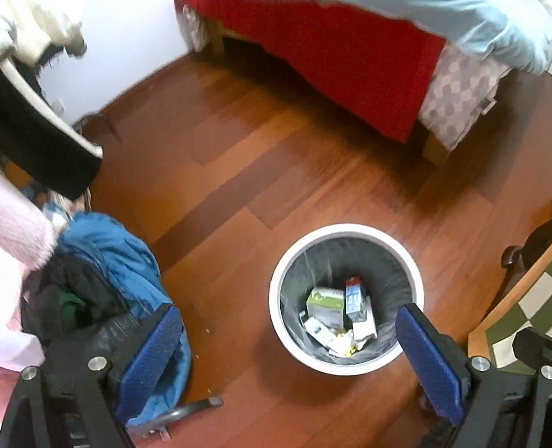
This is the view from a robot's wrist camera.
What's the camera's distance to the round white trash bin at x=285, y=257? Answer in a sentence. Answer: The round white trash bin at x=285, y=257 sits about 18.1in away.
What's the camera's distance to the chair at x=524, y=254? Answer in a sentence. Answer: The chair at x=524, y=254 sits about 22.1in away.
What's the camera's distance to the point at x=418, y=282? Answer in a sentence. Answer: The point at x=418, y=282 sits about 15.9in away.
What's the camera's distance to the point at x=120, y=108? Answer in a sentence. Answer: The point at x=120, y=108 sits about 51.9in away.
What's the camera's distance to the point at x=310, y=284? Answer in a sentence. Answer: The point at x=310, y=284 sits about 23.5in away.
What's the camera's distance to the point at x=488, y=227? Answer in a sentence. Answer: The point at x=488, y=227 sits about 27.8in away.
